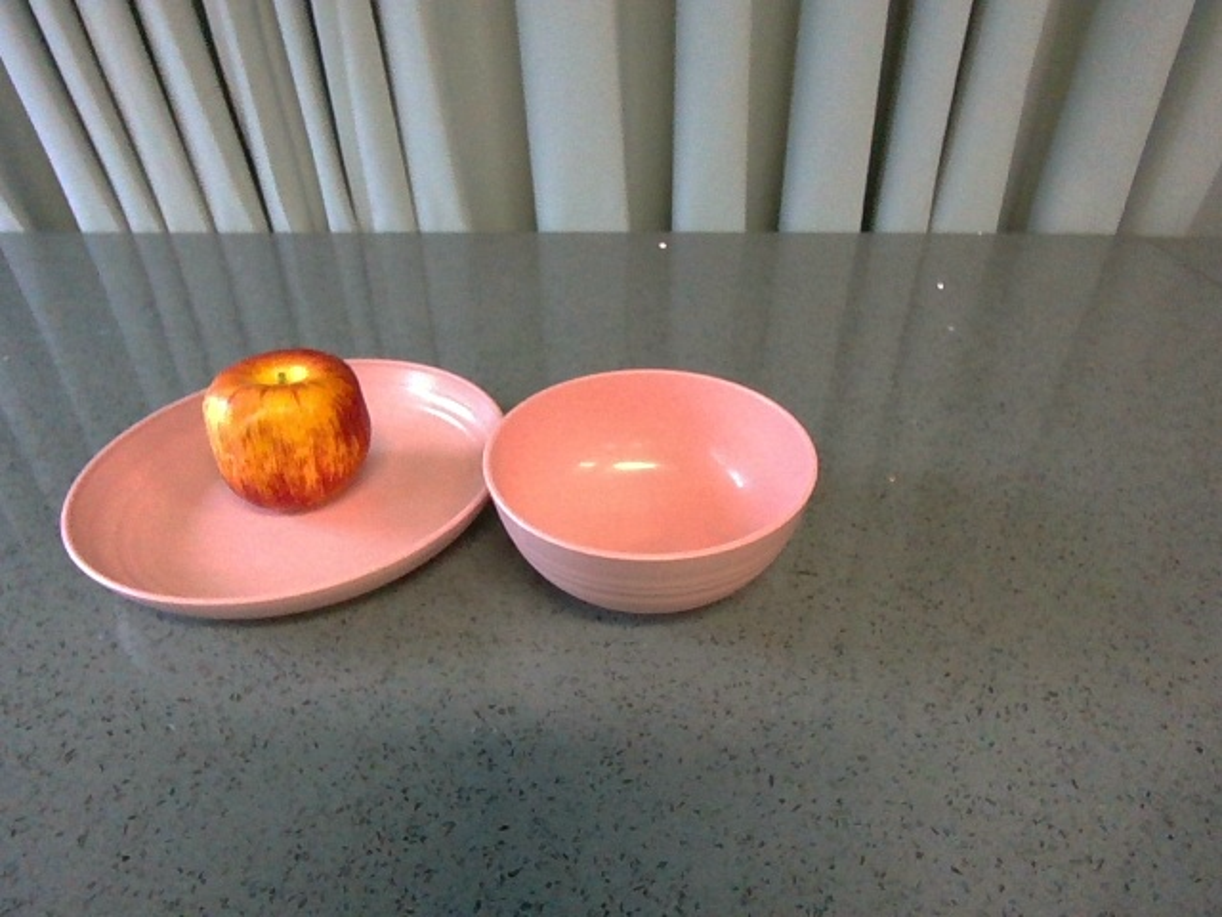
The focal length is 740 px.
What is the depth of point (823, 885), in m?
0.217
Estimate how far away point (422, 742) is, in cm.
25.6
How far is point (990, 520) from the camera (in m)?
0.357
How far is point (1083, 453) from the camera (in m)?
0.403
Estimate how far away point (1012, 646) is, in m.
0.291
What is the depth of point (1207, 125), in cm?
60.4
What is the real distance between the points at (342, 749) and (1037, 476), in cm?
35.2
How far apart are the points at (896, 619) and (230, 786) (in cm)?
25.2
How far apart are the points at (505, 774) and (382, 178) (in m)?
0.572
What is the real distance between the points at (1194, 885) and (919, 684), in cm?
9.1
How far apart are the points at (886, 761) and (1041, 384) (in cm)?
31.6
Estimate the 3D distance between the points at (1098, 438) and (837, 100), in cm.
35.6
